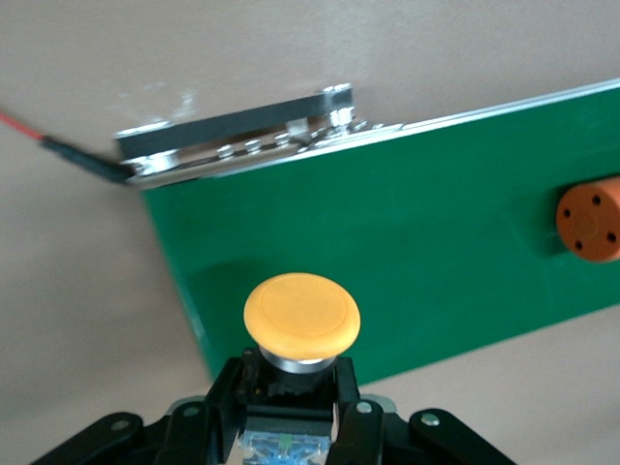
A caption banner slides in from one edge of the photo. From which edge, bottom or top, must it come to cover the orange cylinder at x=588, y=208 before the yellow-capped button at x=302, y=317? Answer: top
For a grab at the centre of this view, which way should the robot correct to get the orange cylinder at x=588, y=208, right or left? Answer: right
Cutting a strip off one side of this photo to lose the yellow-capped button at x=302, y=317 but keep the orange cylinder at x=588, y=208, which side should I cut, right or left? Answer: left
